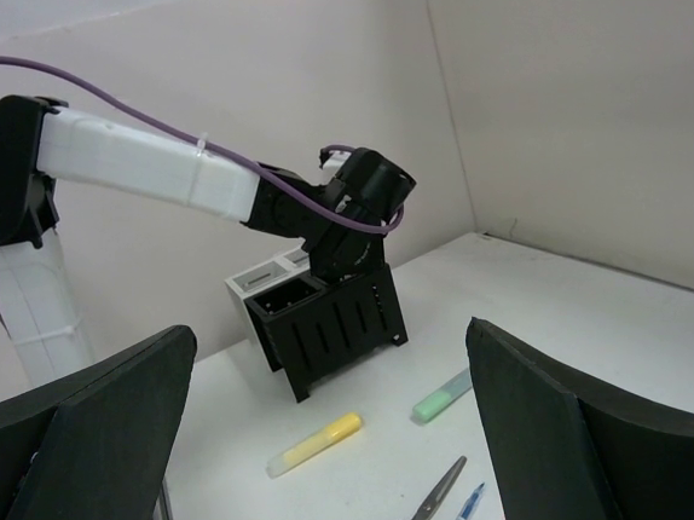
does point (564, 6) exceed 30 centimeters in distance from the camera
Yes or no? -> yes
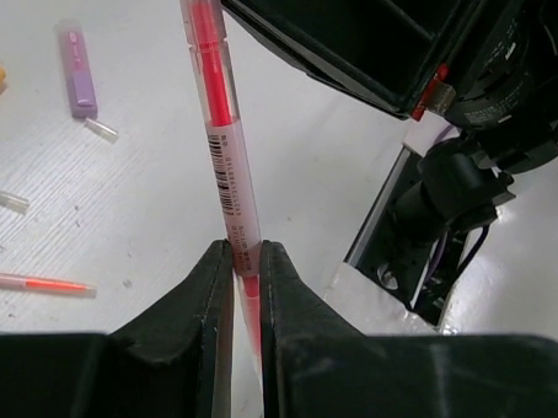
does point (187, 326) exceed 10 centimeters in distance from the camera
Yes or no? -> no
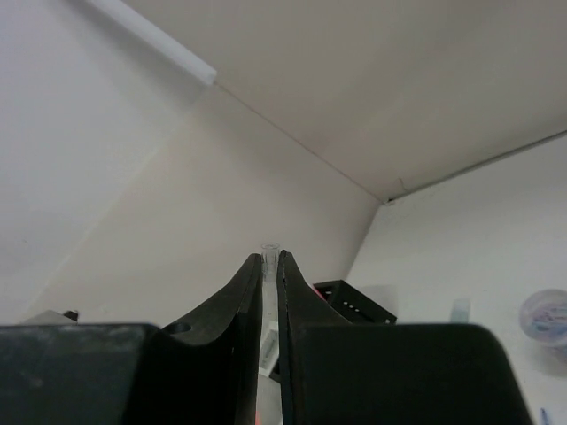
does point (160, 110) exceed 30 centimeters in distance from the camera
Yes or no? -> yes
